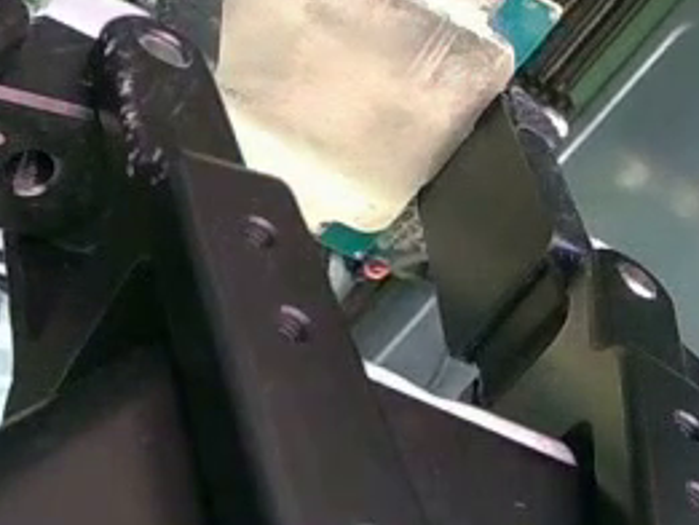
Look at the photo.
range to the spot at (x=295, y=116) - 14.8 cm
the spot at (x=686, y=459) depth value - 9.3 cm
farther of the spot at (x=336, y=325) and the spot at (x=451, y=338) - The spot at (x=451, y=338)
